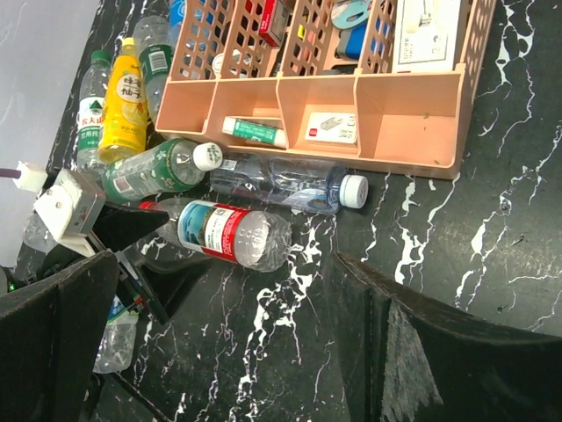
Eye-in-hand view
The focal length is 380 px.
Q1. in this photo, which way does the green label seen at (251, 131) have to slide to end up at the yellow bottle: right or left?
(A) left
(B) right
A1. (A) left

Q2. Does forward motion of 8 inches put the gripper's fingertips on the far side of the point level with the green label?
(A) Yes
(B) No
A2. (B) No

